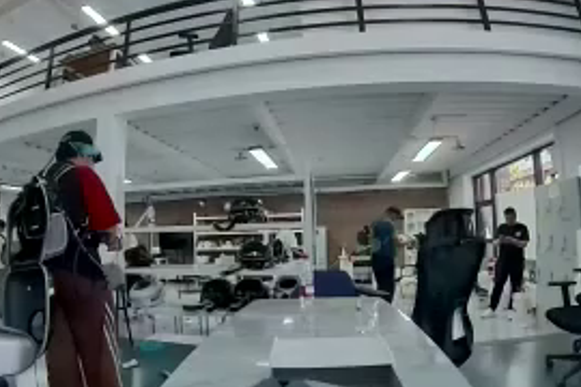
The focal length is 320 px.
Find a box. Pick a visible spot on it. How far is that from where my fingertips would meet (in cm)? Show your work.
Where the fingertips would meet: at (268, 377), depth ≈ 10.7 cm
Box: at (330, 366), depth ≈ 58.0 cm
Ahead = object depth − fingertip depth = 58.0 − 10.7 = 47.3 cm
Right of the fingertips ≈ 8.5 cm
Down from the fingertips ≈ 21.4 cm
Total distance = √(ahead² + right² + down²) = √(47.3² + 8.5² + 21.4²) = 52.6 cm
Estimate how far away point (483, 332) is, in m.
3.253
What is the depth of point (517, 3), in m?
2.606
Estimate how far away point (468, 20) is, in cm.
268.7
